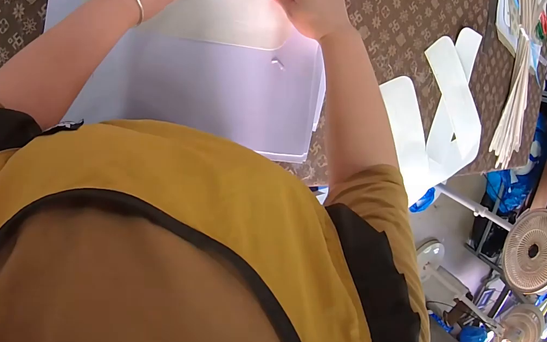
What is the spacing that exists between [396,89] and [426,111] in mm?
107

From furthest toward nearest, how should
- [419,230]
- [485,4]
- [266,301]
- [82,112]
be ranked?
[419,230] > [485,4] > [82,112] > [266,301]

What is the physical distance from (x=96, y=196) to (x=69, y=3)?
1.100 ft

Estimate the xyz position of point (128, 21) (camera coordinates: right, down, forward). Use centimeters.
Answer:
(-16.5, -17.0, 33.0)

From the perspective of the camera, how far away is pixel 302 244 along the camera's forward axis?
24.7cm

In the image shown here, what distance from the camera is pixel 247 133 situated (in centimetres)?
51.2

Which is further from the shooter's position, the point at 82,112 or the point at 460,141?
the point at 460,141

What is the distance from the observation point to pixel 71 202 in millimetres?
172

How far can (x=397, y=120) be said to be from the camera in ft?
2.10

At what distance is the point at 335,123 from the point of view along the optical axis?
404 mm

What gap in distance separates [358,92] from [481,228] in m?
2.25

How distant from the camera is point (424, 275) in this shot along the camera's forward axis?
205.3cm

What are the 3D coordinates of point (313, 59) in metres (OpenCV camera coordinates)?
(0.068, -0.175, 0.511)

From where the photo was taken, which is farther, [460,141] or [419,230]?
[419,230]

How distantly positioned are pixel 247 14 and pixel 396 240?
35.9cm

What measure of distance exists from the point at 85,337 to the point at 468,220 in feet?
8.20

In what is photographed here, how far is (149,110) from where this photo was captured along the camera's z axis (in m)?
0.46

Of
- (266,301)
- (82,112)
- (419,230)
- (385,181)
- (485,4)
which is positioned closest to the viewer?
(266,301)

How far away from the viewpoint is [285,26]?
18.51 inches

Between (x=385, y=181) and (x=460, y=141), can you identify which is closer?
(x=385, y=181)

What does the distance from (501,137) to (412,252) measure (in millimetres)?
756

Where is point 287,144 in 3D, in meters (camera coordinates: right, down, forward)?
(0.022, -0.042, 0.534)

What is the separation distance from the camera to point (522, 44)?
0.72 m
